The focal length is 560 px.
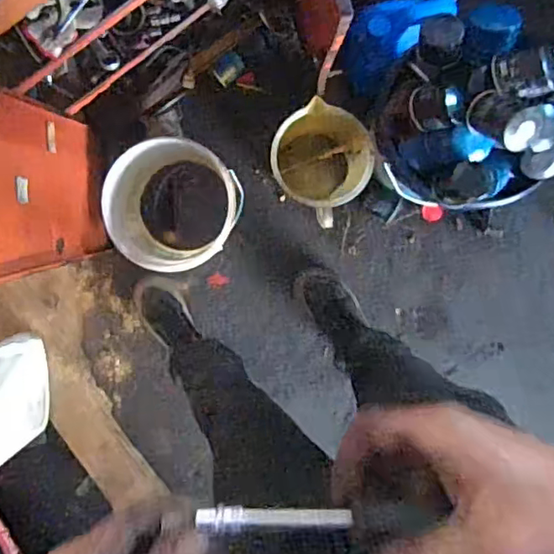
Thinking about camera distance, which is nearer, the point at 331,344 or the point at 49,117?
the point at 49,117

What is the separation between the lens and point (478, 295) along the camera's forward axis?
4.729 feet

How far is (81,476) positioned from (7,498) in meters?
0.169

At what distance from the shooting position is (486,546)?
308 millimetres

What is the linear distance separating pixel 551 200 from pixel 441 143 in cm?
59.2

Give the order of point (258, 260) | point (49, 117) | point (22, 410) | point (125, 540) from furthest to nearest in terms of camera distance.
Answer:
1. point (258, 260)
2. point (22, 410)
3. point (49, 117)
4. point (125, 540)

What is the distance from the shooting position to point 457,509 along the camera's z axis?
317 mm

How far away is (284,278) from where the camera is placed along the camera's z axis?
1.425 meters

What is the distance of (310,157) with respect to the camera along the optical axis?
1373 mm

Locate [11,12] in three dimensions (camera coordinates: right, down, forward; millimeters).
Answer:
(-309, -307, 577)

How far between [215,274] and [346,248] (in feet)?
1.062

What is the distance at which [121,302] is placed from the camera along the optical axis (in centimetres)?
138.6

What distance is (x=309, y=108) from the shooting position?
1095 millimetres

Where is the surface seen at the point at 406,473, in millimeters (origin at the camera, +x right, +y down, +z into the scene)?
(64, 98, 330)

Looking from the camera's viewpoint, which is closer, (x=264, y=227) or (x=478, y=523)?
(x=478, y=523)

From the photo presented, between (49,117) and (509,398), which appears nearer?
(49,117)

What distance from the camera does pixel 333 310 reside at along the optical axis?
1.352 meters

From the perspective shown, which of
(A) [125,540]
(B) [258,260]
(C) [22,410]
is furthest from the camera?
(B) [258,260]

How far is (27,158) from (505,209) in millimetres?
1067

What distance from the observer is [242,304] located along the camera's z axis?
1.423 metres

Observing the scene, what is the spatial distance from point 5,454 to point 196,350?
0.457m

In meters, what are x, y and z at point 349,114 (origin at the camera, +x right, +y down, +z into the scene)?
(0.138, -0.325, 1.099)

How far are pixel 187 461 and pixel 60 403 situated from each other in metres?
0.348
